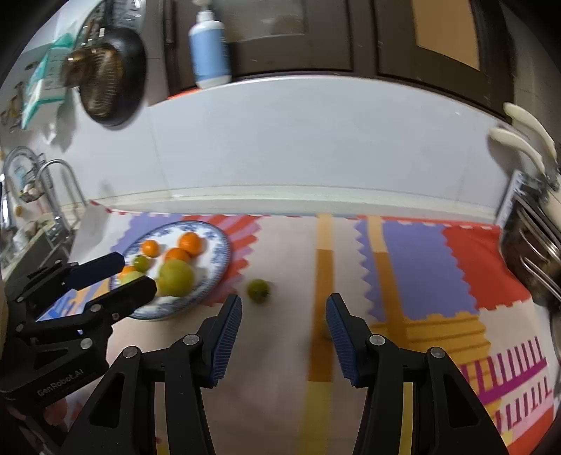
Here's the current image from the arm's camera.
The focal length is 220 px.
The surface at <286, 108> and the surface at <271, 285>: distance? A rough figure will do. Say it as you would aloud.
two hundred fifty-seven millimetres
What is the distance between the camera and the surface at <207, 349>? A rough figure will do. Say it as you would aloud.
seventy-six millimetres
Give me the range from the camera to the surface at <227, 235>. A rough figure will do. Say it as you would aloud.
three hundred sixty-three millimetres
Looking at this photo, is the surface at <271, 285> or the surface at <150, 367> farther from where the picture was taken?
the surface at <271, 285>
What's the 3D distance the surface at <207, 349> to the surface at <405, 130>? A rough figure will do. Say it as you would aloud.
three hundred sixty millimetres
